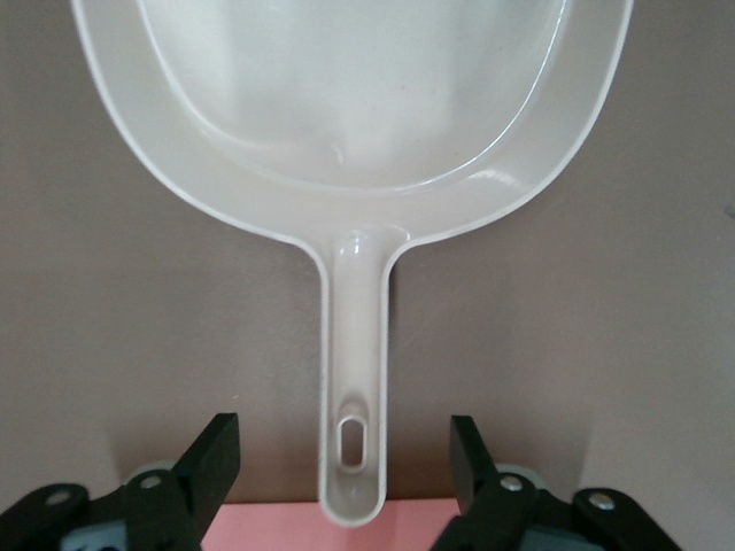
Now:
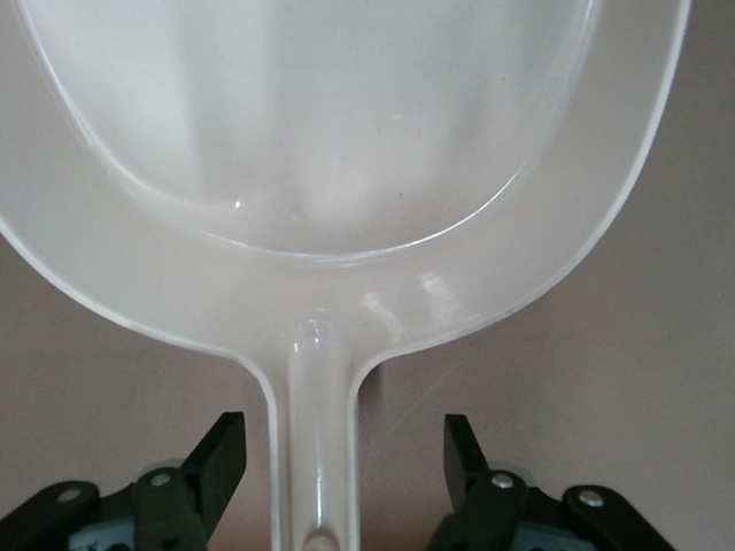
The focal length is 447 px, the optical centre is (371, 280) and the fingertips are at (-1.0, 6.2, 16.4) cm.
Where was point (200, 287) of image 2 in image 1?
[266, 203]
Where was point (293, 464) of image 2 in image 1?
[336, 336]
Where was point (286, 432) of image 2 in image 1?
[333, 305]
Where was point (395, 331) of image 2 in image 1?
[415, 231]
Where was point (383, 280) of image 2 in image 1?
[403, 203]
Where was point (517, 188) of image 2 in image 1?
[509, 137]
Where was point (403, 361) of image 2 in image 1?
[416, 284]
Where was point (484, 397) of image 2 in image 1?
[480, 319]
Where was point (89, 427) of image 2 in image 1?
[148, 335]
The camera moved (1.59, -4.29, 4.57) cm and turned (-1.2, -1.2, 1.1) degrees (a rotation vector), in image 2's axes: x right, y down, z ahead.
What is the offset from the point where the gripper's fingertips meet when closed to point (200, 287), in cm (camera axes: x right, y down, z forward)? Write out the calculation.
In image 1: (266, 203)
Lens distortion: small
With the camera's turn undone = (266, 203) rotated by (1.2, 1.2, -1.1) degrees = (274, 196)
Disparity in y = 196 - 287 = -91 px
Pixels from centre = 196 - 280 = -84 px
Depth = (focal length * move down - pixels from centre * move ahead) / disparity = (447 * (-4.29) - (-84) * 4.57) / (-91) = (-1917.63 - (-383.88)) / (-91) = -1533.75 / (-91) = 16.9 cm
Right of the camera = (x - centre x) * depth / focal length = (200 - 371) * 16.9 / 447 = -6.5 cm
Down from the camera = (y - centre y) * depth / focal length = (287 - 280) * 16.9 / 447 = 0.3 cm
From the fingertips = (right, down, depth) - fingertips = (-6.5, 0.3, 16.9) - (-1.0, 6.2, 16.4) = (-5.5, -5.9, 0.5) cm
Between the fingers? no
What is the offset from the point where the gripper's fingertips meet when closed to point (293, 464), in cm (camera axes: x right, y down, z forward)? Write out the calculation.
In image 1: (336, 336)
Lens distortion: small
With the camera's turn undone = (336, 336) rotated by (1.2, 1.2, -1.1) degrees = (346, 327)
Disparity in y = 327 - 464 = -137 px
Pixels from centre = 327 - 280 = 47 px
Depth = (focal length * move down - pixels from centre * move ahead) / disparity = (447 * (-4.29) - 47 * 4.57) / (-137) = (-1917.63 - 214.79) / (-137) = -2132.42 / (-137) = 15.6 cm
Right of the camera = (x - centre x) * depth / focal length = (293 - 371) * 15.6 / 447 = -2.7 cm
Down from the camera = (y - centre y) * depth / focal length = (464 - 280) * 15.6 / 447 = 6.4 cm
From the fingertips = (right, down, depth) - fingertips = (-2.7, 6.4, 15.6) - (-1.0, 6.2, 16.4) = (-1.7, 0.2, -0.8) cm
Between the fingers? yes
